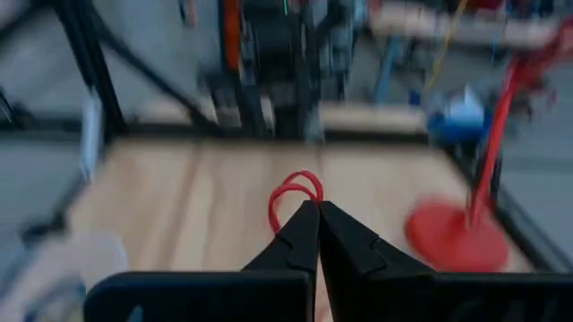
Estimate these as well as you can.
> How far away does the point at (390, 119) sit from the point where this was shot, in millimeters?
734 millimeters
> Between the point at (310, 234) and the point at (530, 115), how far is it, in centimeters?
359.3 centimeters
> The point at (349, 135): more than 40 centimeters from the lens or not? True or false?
True
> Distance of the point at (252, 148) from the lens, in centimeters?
61.4 centimeters
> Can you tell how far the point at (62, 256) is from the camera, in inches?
15.3 inches
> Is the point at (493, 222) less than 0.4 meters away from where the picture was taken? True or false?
False
